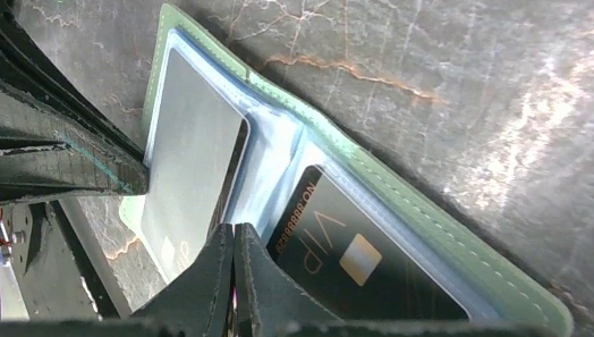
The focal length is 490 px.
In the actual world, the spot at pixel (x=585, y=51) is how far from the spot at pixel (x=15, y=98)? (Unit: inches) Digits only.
6.5
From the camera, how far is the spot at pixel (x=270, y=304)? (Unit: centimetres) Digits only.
8.4
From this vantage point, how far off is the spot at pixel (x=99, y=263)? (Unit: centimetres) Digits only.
28.0
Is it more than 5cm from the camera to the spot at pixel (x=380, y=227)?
yep
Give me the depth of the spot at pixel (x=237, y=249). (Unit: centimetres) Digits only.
11.7
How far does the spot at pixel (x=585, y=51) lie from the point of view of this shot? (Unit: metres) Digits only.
0.093
